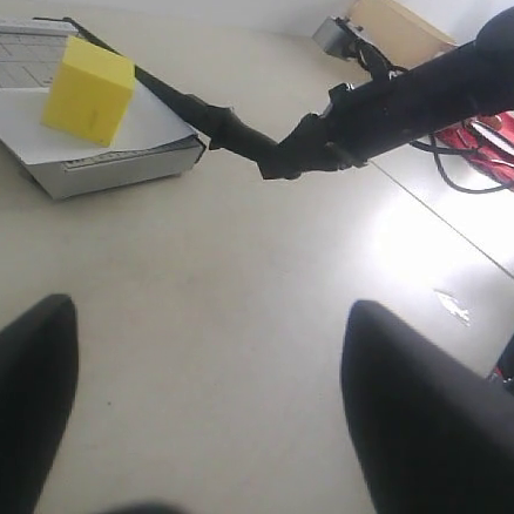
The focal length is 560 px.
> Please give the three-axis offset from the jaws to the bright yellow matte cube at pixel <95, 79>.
89 mm to the left, 7 mm up and 357 mm forward
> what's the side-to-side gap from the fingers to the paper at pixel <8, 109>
163 mm to the left
